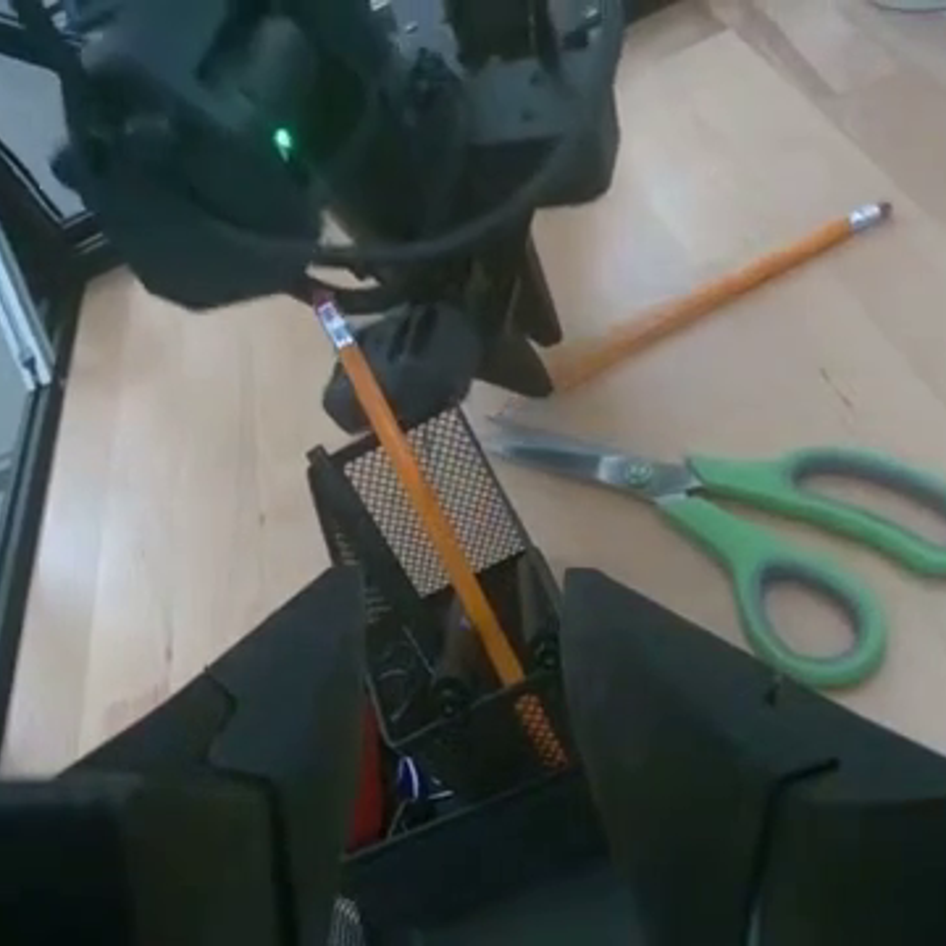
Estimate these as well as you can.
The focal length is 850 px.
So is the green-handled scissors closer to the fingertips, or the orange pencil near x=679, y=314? green-handled scissors
